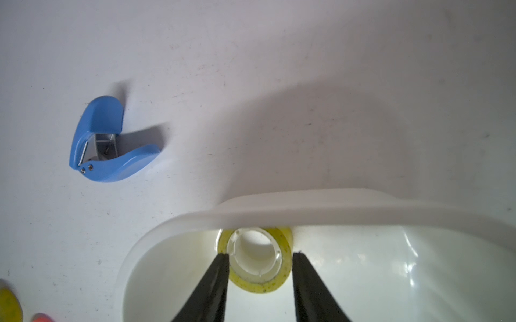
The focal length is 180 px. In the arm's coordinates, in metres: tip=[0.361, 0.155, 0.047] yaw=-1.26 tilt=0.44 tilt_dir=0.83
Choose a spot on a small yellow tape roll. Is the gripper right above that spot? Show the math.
Small yellow tape roll: at (282, 233)
Where the gripper would land: (267, 237)
Offset right in the image ≈ 0.010 m
Offset up in the image ≈ 0.009 m
Image right, in the arm's axes = (cos(yaw), sin(yaw)) = (cos(-1.26), sin(-1.26)) = (0.306, -0.952)
Image up, in the arm's axes = (-sin(yaw), cos(yaw)) = (0.952, 0.306)
Move = offset right * image right + offset up * image up = 0.010 * (0.306, -0.952) + 0.009 * (0.952, 0.306) = (0.012, -0.007) m
Target = tip + move = (0.361, 0.155) + (0.012, -0.007) = (0.373, 0.148) m
Distance to move = sqrt(0.012^2 + (-0.007)^2) = 0.014 m
Lined up (within 0.02 m)? 0.014 < 0.02, so yes
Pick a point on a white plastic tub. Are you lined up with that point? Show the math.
White plastic tub: at (400, 257)
Where the gripper would land: (267, 237)
Offset right in the image ≈ 0.080 m
Offset up in the image ≈ -0.006 m
Image right, in the arm's axes = (cos(yaw), sin(yaw)) = (cos(-1.26), sin(-1.26)) = (0.306, -0.952)
Image up, in the arm's axes = (-sin(yaw), cos(yaw)) = (0.952, 0.306)
Move = offset right * image right + offset up * image up = 0.080 * (0.306, -0.952) + (-0.006) * (0.952, 0.306) = (0.019, -0.078) m
Target = tip + move = (0.361, 0.155) + (0.019, -0.078) = (0.380, 0.077) m
Distance to move = sqrt(0.019^2 + (-0.078)^2) = 0.080 m
Lined up (within 0.02 m)? 0.080 >= 0.02, so no
